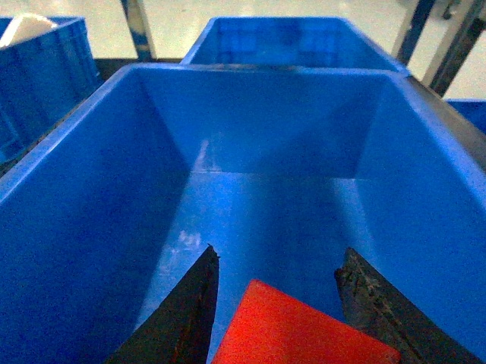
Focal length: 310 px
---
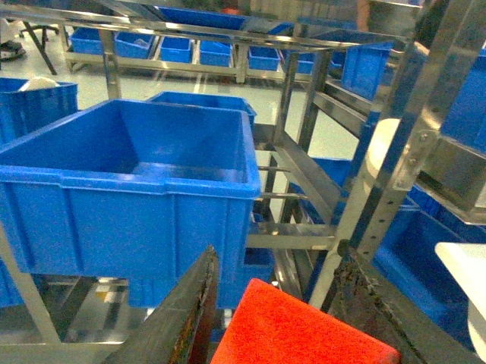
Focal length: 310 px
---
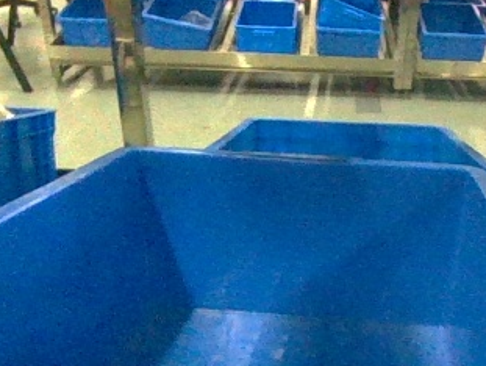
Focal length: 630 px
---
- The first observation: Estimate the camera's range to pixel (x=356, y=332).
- Somewhere near 0.081m.
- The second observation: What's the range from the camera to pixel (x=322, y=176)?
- Somewhere near 0.824m.
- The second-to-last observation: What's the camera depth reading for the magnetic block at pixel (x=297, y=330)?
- The depth is 0.070m.
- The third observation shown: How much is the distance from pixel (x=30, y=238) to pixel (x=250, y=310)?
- The distance is about 0.276m.
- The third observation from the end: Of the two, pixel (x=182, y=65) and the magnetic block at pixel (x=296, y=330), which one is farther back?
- Pixel (x=182, y=65), it's more distant.
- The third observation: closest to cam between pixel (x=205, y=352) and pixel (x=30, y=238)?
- Pixel (x=30, y=238), by the look of it.
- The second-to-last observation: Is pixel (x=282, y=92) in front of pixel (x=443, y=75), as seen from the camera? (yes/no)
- No
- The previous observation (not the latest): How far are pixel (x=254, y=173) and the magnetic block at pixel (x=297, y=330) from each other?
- Roughly 0.349m in a straight line.
